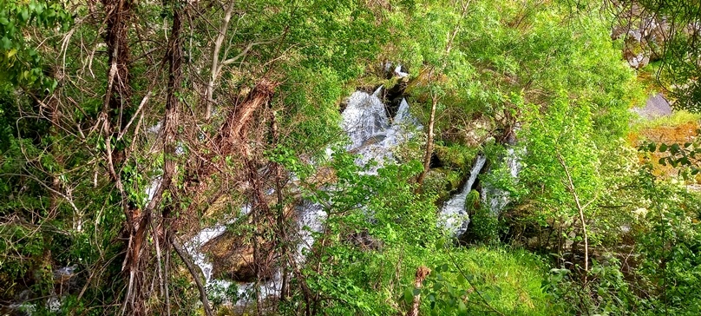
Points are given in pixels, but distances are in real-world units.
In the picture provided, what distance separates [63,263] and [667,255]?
6641 mm

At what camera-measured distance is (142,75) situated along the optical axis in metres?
3.39

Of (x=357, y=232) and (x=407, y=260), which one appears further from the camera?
(x=407, y=260)

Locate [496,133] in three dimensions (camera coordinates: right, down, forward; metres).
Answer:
(4.12, -0.70, 11.82)

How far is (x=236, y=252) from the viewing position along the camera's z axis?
593cm

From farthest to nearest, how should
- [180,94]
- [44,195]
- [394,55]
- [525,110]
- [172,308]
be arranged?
[394,55] > [525,110] > [44,195] > [172,308] > [180,94]

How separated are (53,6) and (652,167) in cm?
451

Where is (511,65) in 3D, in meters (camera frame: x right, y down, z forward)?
(3.58, -2.05, 9.32)

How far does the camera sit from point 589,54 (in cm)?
930

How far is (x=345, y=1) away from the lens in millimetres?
6332

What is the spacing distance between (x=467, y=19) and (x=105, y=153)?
795cm

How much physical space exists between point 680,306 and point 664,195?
65.5 inches

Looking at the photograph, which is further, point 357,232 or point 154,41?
point 357,232

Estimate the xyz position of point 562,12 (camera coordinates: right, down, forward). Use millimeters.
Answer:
(4768, -3266, 9430)

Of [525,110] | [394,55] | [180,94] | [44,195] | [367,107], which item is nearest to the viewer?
[180,94]

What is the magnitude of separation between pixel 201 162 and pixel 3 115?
3413 millimetres

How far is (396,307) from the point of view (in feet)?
16.6

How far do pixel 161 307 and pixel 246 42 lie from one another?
4.41 meters

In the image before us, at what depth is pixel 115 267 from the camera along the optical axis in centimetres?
365

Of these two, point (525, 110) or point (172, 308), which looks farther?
point (525, 110)

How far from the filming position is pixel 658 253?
3721 millimetres

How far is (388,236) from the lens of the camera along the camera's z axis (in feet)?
13.8

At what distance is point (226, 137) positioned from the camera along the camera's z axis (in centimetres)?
384
